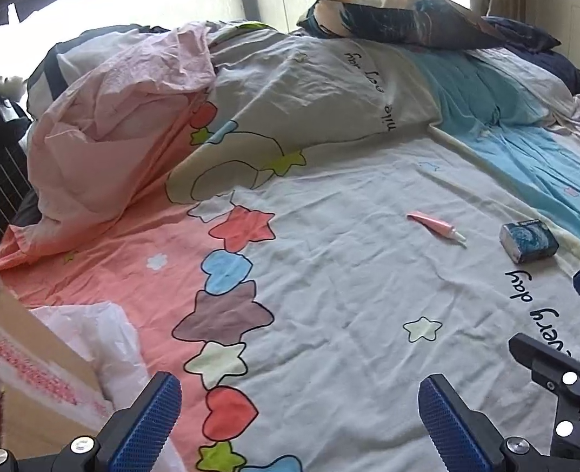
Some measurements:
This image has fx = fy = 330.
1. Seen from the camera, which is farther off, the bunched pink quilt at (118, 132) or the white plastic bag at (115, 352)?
the bunched pink quilt
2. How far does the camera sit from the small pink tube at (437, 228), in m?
approximately 0.346 m
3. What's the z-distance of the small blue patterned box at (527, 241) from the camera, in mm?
approximately 294 mm
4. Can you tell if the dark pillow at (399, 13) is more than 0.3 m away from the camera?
yes
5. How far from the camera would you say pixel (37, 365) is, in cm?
approximately 15.8 cm
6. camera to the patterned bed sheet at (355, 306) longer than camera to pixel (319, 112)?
no
